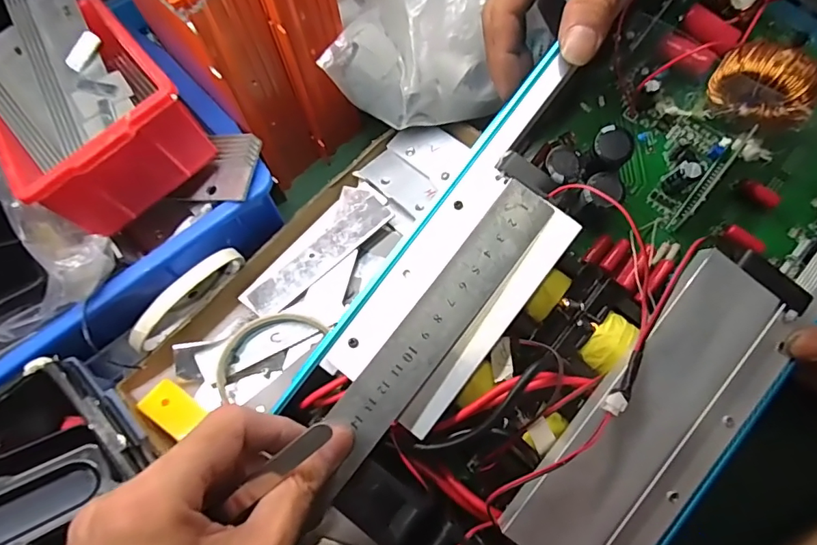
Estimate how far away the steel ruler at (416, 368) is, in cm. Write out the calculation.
Edges: (550, 207), (306, 523)
Physical span ≈ 19.0 cm
Span in pixels = √((550 − 306)² + (523 − 207)²) = 399 px
Focal length ≈ 480 px
Distance = focal length × physical span ÷ span in pixels = 480 × 19.0 ÷ 399 = 22.9 cm
